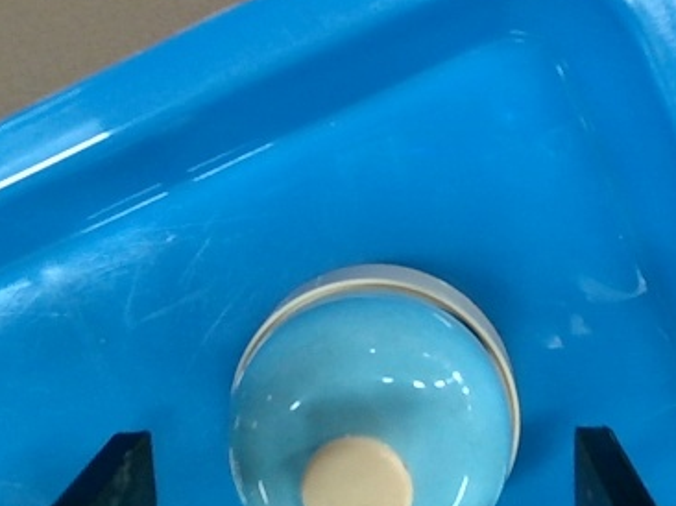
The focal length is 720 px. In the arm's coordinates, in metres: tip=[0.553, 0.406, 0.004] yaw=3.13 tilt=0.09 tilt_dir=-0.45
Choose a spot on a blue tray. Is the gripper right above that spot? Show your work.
Blue tray: at (56, 235)
Going straight down, the gripper lands at: (363, 442)
Gap right in the image ≈ -0.071 m
Gap up in the image ≈ 0.048 m
Image right, in the arm's axes = (cos(yaw), sin(yaw)) = (cos(3.13), sin(3.13)) = (-1.000, 0.012)
Image up, in the arm's axes = (-sin(yaw), cos(yaw)) = (-0.012, -1.000)
Move = gap right × image right + gap up × image up = -0.071 × (-1.000, 0.012) + 0.048 × (-0.012, -1.000) = (0.070, -0.049) m
Goal = tip + move = (0.553, 0.406) + (0.070, -0.049) = (0.623, 0.357) m
Distance to move = √(0.070² + (-0.049)²) = 0.085 m
Lined up (within 0.02 m)? 0.085 ≥ 0.02, so no
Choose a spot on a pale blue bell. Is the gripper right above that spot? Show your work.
Pale blue bell: at (370, 423)
Going straight down, the gripper lands at: (363, 442)
Gap right in the image ≈ 0.006 m
Gap up in the image ≈ 0.018 m
Image right, in the arm's axes = (cos(yaw), sin(yaw)) = (cos(3.13), sin(3.13)) = (-1.000, 0.012)
Image up, in the arm's axes = (-sin(yaw), cos(yaw)) = (-0.012, -1.000)
Move = gap right × image right + gap up × image up = 0.006 × (-1.000, 0.012) + 0.018 × (-0.012, -1.000) = (-0.006, -0.018) m
Goal = tip + move = (0.553, 0.406) + (-0.006, -0.018) = (0.547, 0.388) m
Distance to move = √((-0.006)² + (-0.018)²) = 0.019 m
Lined up (within 0.02 m)? 0.019 < 0.02, so yes
